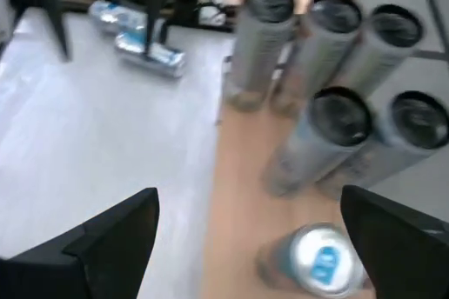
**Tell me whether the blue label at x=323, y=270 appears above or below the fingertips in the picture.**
below

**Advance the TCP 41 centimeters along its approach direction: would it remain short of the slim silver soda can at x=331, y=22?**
no

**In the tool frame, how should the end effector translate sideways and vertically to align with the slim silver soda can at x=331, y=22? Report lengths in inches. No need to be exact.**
right 4 inches, up 3 inches

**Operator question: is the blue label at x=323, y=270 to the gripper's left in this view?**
no

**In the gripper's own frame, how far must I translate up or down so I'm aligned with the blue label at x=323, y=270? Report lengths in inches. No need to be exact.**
down 4 inches

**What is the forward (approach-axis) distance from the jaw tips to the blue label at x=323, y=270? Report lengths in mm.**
~77 millimeters

